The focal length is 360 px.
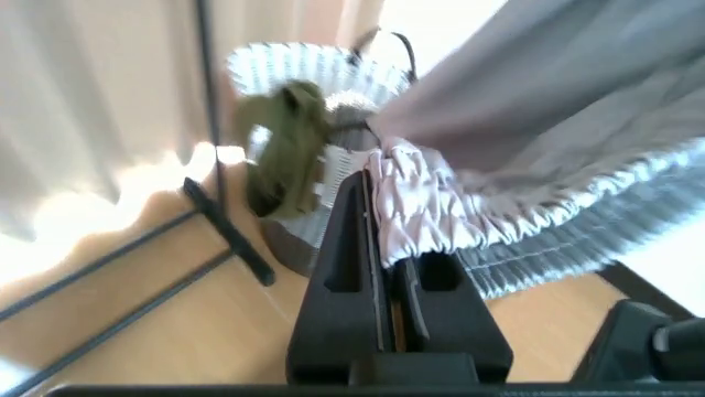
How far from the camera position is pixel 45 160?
712mm

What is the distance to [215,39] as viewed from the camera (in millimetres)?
816

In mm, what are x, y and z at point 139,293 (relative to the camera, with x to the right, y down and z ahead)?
(-475, 225, 819)

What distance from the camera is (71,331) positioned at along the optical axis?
74.8cm

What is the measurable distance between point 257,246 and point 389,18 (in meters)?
0.878

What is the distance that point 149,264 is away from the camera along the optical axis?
0.864 metres

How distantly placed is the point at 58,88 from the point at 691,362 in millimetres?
956

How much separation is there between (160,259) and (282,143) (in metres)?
0.547

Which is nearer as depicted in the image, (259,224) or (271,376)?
(271,376)

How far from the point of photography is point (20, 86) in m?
0.596

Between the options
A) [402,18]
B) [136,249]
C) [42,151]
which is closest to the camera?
[42,151]

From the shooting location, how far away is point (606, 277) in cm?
118.4

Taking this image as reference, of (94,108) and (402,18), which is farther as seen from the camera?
(402,18)

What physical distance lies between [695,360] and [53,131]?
0.989 meters

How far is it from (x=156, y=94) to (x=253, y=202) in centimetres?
41.3

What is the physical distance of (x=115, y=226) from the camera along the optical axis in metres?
0.897

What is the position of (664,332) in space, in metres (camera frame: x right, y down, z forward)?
(0.333, 0.144, 0.374)

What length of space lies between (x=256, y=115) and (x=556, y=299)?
1040 millimetres

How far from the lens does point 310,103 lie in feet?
1.740

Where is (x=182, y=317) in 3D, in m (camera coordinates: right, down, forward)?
(-0.373, 0.274, 0.810)

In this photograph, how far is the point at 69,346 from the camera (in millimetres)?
731

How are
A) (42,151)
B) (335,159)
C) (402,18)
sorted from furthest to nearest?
1. (402,18)
2. (42,151)
3. (335,159)

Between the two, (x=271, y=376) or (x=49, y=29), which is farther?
(x=271, y=376)
